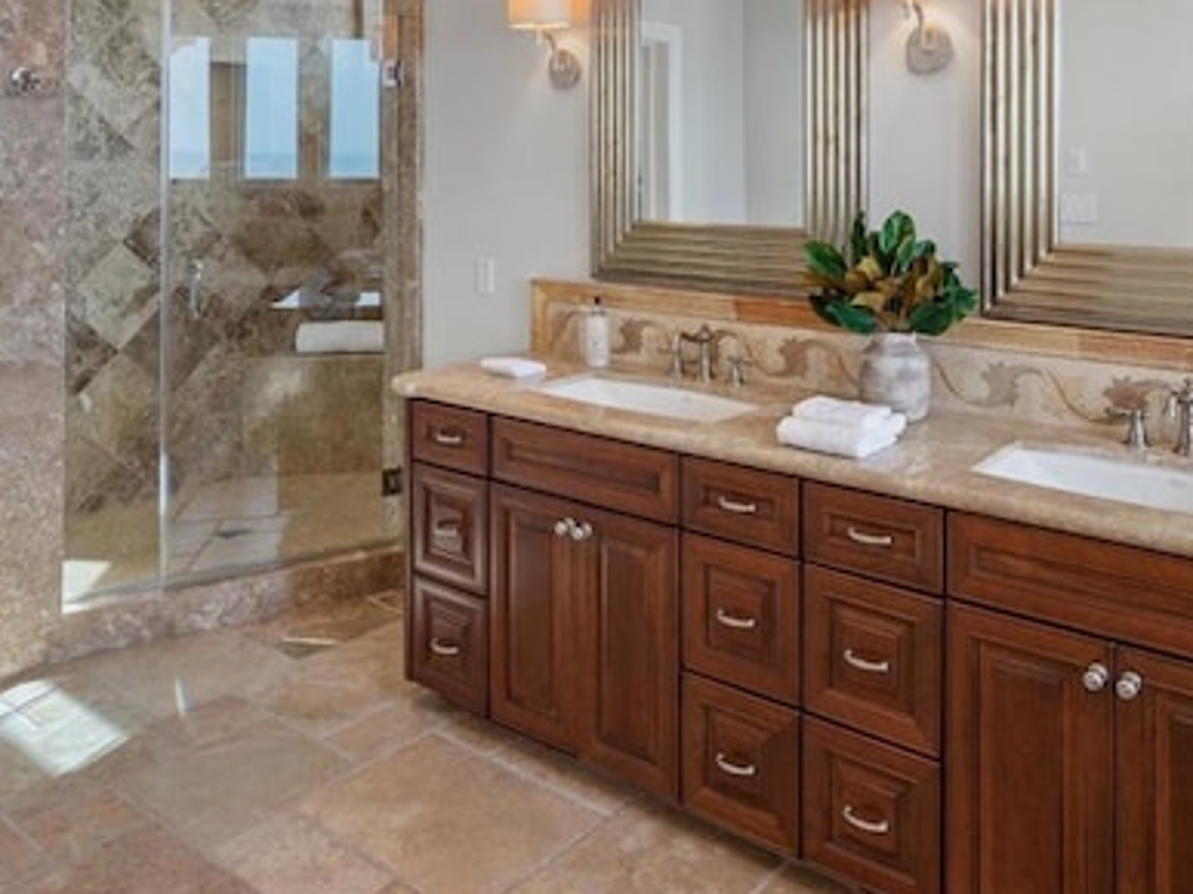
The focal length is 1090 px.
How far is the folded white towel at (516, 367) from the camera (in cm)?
299.8
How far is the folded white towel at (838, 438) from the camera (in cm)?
216.0
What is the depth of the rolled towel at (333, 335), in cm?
426.2
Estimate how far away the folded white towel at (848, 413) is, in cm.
223.2
